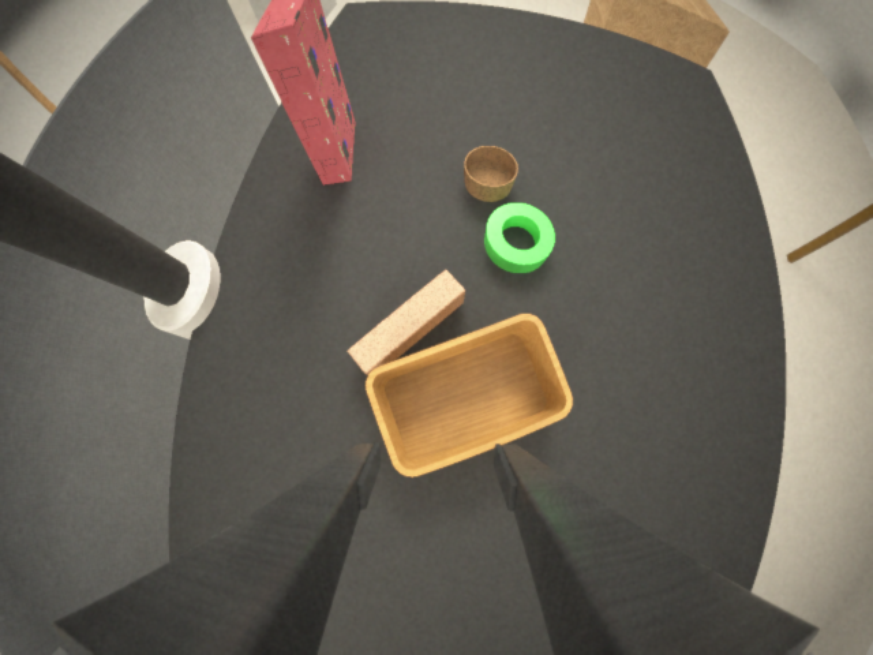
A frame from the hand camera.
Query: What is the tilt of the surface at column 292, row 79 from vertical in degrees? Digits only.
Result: 0
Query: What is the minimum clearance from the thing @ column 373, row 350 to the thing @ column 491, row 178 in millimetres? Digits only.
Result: 84
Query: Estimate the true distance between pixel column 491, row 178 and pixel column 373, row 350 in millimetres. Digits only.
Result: 186
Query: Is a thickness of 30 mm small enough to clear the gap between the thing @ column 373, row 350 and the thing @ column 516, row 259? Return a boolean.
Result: true
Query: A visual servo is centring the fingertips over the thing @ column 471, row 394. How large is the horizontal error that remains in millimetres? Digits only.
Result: 33
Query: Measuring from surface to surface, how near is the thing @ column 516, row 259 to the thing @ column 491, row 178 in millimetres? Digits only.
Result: 15
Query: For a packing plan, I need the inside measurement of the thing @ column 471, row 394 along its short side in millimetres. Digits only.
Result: 64
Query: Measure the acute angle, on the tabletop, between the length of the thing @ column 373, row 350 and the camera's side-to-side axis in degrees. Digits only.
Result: 41
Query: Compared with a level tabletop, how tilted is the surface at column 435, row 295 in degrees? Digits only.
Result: 0
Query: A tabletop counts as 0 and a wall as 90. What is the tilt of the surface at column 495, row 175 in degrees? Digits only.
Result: 0
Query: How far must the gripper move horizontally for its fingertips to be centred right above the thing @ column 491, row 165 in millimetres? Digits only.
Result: 221
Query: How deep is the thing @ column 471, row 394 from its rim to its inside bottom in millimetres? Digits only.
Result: 47
